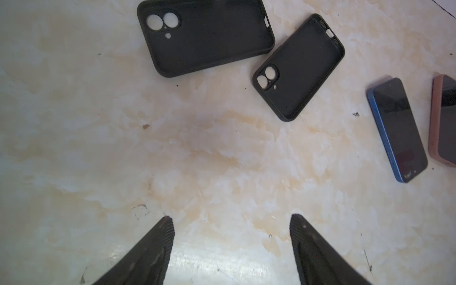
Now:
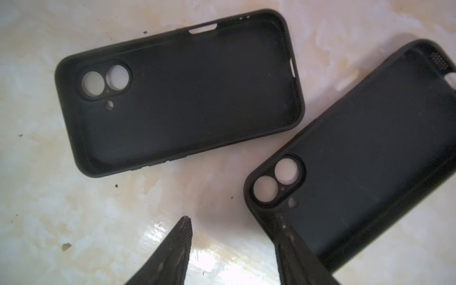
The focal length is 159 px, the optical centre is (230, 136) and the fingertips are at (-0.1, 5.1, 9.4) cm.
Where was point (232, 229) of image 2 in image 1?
[247, 105]
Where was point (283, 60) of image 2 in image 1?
[260, 19]
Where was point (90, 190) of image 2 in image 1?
[159, 88]
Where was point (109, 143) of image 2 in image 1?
[171, 57]
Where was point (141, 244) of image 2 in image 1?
[198, 119]
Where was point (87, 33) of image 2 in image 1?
out of view
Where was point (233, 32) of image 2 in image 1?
[235, 2]
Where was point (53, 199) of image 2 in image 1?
[131, 96]
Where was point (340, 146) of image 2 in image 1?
[292, 60]
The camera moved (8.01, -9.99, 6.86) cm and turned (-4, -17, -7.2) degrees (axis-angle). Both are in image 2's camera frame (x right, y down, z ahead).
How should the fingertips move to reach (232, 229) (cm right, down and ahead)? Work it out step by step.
Same point in image 1: (247, 105)
Lens distortion: small
With the camera's turn undone = (247, 105) rotated by (4, 17, 7.2) degrees = (304, 96)
Disparity in y = 96 - 229 = -133 px
Pixels from centre = 96 - 136 = -40 px
Depth = (focal length × move down - pixels from centre × move ahead) / disparity = (159 × (-9.99) - (-40) × 6.86) / (-133) = (-1588.41 - (-274.4)) / (-133) = -1314.01 / (-133) = 9.9 cm
Right of the camera ≈ 0.1 cm
Down from the camera ≈ 5.5 cm
From the fingertips = (right, down, depth) - fingertips = (0.1, 5.5, 9.9) - (-0.1, 5.1, 9.4) = (0.2, 0.4, 0.5) cm
Between the fingers? yes
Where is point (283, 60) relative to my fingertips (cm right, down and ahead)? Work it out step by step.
Same point in image 1: (260, 19)
Lens distortion: small, but non-square pixels can throw off triangulation
Estimated depth ≈ 10.4 cm
Right of the camera ≈ 3.5 cm
Down from the camera ≈ -4.6 cm
From the fingertips = (right, down, depth) - fingertips = (3.5, -4.6, 10.4) - (-0.1, 5.1, 9.4) = (3.6, -9.7, 1.0) cm
Between the fingers? no
